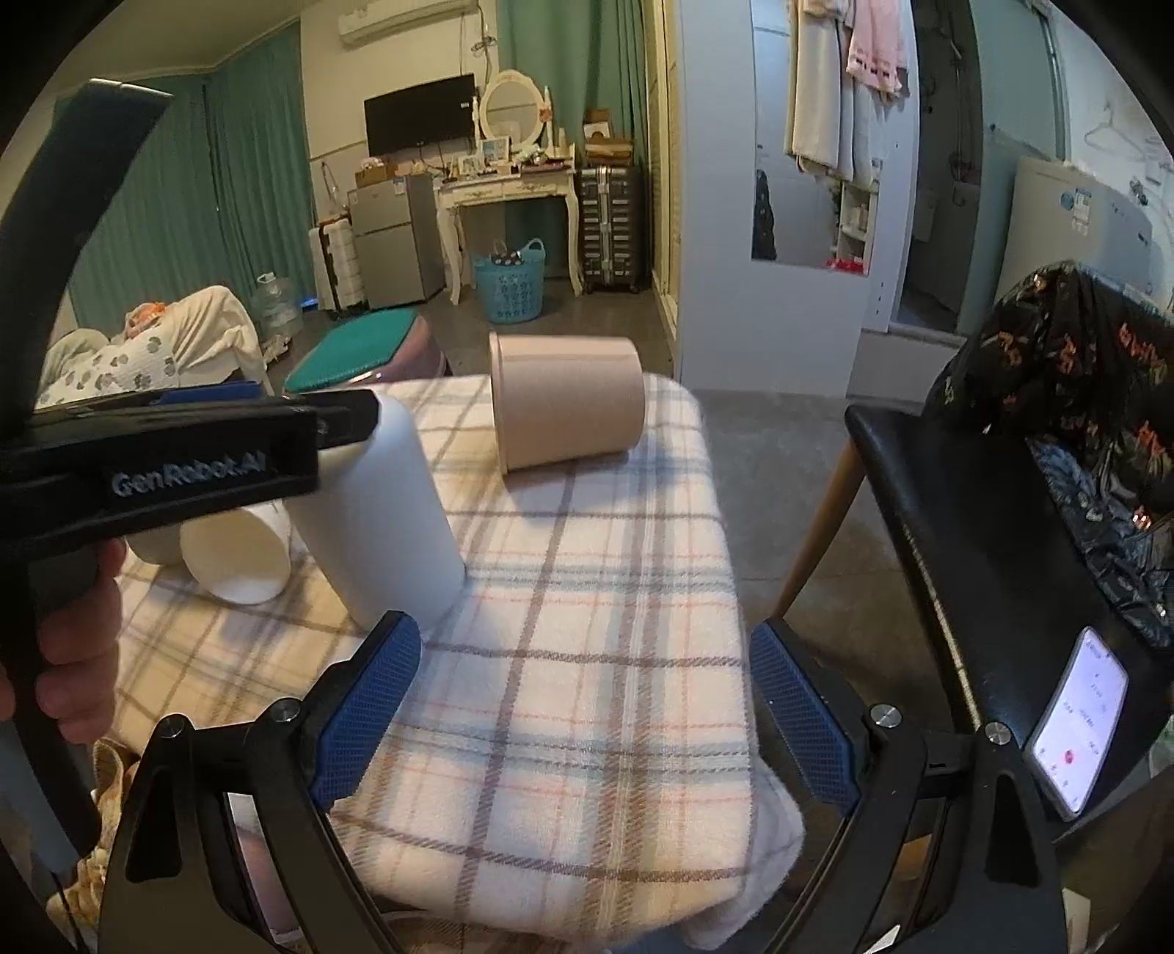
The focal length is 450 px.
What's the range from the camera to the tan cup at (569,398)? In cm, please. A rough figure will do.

The camera is 25cm from the tan cup at (569,398).

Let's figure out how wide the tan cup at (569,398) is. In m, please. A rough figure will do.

It measures about 0.09m.

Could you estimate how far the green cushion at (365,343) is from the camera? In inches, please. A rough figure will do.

Estimated at 26in.

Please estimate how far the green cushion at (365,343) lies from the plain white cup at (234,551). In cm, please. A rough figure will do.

Around 57cm.

